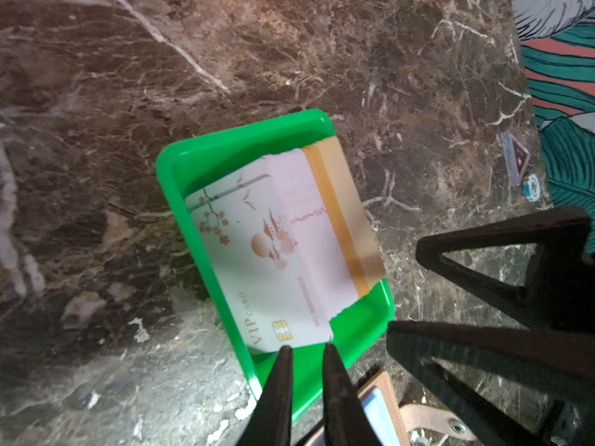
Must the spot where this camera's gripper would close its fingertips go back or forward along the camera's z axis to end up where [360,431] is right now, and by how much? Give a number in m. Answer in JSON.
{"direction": "back", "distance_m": 0.036}

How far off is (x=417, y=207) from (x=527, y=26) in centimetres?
48.8

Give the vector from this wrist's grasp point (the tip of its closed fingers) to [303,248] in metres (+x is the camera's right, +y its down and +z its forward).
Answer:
(0.001, -0.036, 0.032)

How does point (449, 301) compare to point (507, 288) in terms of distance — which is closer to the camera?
point (507, 288)

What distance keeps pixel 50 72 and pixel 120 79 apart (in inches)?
1.06

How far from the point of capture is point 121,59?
13.2 cm

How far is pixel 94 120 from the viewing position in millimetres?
125

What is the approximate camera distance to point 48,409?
113mm

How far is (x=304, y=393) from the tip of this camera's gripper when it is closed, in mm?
43

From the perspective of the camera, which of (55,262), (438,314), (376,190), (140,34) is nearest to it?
(55,262)

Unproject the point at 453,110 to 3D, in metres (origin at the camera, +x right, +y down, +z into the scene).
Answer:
(0.182, -0.123, 0.283)

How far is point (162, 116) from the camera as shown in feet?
0.46

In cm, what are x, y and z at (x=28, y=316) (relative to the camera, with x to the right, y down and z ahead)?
(-11.5, 3.7, 11.2)

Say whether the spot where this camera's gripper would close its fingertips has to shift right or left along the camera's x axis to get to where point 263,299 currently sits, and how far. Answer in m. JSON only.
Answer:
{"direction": "left", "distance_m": 0.021}

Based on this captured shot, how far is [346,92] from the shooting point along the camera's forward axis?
0.674 ft

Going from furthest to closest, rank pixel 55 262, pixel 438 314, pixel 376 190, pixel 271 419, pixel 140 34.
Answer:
pixel 438 314, pixel 376 190, pixel 140 34, pixel 55 262, pixel 271 419

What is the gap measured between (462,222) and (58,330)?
336 millimetres

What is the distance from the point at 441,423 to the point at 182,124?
276 millimetres

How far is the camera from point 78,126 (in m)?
0.12

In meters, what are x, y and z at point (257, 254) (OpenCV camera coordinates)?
(-0.021, 0.015, 0.133)

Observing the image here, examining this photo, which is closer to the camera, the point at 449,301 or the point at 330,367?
the point at 330,367

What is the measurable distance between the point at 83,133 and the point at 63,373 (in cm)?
10.3

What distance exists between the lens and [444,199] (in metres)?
0.26

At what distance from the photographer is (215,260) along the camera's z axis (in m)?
0.14

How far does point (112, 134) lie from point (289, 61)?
12.3cm

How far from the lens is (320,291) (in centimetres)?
13.1

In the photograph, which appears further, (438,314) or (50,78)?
(438,314)
